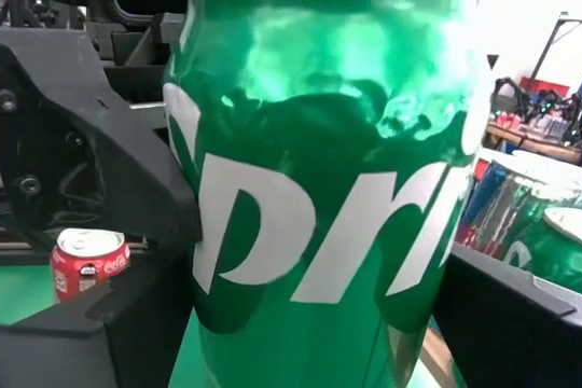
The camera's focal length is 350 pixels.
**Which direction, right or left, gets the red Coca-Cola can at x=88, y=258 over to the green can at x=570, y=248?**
Right.

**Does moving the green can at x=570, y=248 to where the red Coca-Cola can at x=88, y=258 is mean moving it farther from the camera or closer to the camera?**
Farther.

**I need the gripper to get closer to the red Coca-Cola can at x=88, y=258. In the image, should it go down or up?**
Down.

